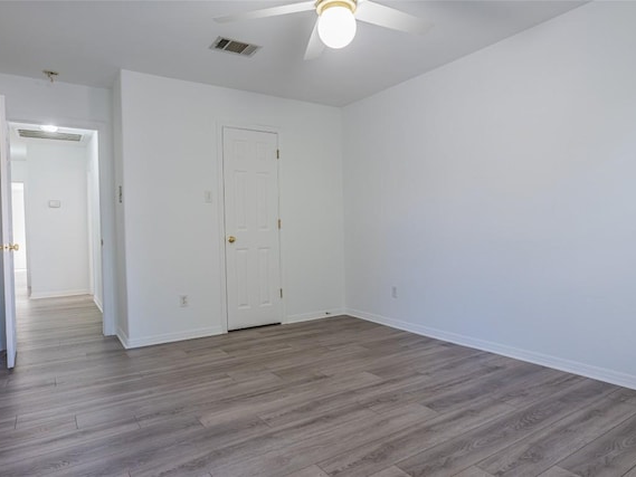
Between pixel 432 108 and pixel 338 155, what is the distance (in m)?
1.52

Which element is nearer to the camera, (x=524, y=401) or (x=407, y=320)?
(x=524, y=401)

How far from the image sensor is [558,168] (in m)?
3.02

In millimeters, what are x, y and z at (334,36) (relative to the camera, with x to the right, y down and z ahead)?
(89, -1074, 2187)

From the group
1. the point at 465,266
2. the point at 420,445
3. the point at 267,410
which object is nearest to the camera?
the point at 420,445

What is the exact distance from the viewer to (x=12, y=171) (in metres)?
8.60

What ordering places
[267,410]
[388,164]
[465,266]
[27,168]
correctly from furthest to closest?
[27,168], [388,164], [465,266], [267,410]

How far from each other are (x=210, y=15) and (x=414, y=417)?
2917 mm

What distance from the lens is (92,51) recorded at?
3.40 m

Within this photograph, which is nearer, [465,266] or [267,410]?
[267,410]

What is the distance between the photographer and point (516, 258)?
10.9 feet

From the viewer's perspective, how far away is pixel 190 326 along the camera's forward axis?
419cm

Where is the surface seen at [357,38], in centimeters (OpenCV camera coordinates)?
(31, -159, 326)

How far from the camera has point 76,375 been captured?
124 inches

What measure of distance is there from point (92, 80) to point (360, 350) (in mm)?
3664

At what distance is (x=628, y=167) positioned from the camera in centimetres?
266

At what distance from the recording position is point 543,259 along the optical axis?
3.13m

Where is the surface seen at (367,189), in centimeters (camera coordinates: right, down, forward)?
(58, -58, 485)

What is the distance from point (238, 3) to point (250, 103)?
6.11 ft

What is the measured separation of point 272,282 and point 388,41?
2.75 metres

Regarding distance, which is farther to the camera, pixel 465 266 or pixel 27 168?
pixel 27 168

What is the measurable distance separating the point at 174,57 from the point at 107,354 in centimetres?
268

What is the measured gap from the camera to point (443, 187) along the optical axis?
3916 millimetres
